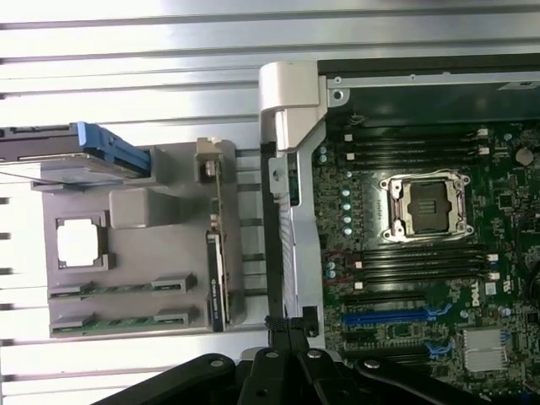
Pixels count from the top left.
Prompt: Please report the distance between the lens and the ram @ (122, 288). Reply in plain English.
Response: Estimated at 14.0 in.

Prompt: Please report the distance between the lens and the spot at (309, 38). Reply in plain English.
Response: Estimated at 15.3 in.

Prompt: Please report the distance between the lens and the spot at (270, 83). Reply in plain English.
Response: Estimated at 8.5 in.

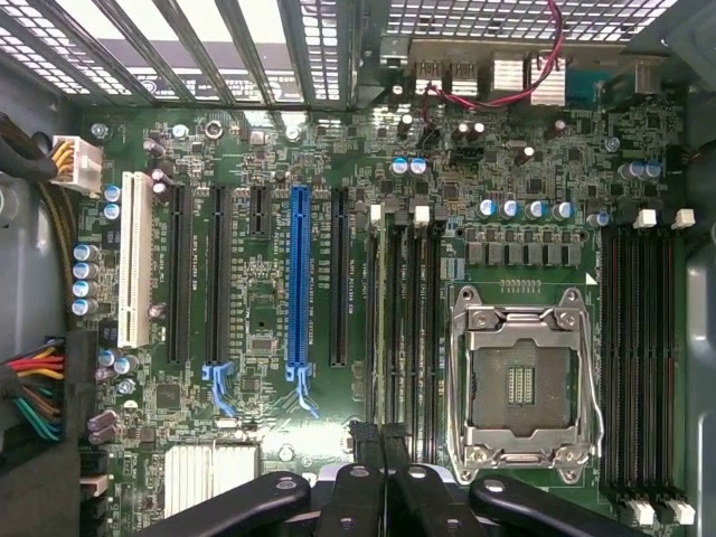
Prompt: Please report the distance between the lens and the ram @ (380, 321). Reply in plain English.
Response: Estimated at 8.8 in.

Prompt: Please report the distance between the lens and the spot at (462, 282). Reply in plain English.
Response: Estimated at 9.1 in.

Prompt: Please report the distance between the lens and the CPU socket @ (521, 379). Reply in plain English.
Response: Estimated at 9.0 in.

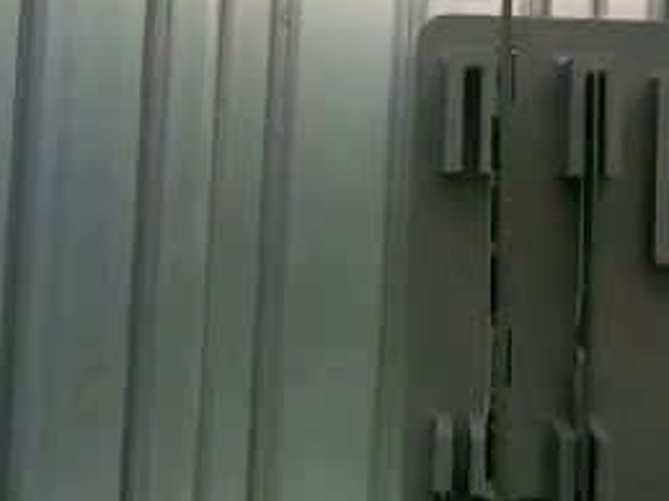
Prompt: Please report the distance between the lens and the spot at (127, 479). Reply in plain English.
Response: Estimated at 13.2 in.

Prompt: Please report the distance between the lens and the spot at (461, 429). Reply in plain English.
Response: Estimated at 12.3 in.

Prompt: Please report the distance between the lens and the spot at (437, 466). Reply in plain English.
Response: Estimated at 12.2 in.

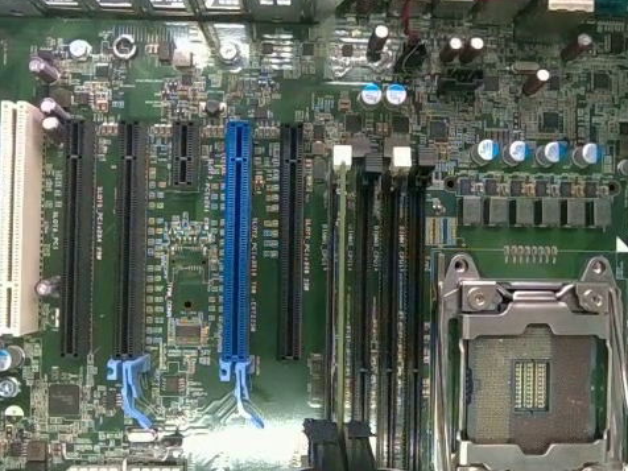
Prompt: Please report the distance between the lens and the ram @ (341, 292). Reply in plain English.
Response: Estimated at 7.8 in.

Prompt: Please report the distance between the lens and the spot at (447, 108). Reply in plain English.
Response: Estimated at 8.2 in.

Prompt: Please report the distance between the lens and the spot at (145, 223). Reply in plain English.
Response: Estimated at 7.9 in.

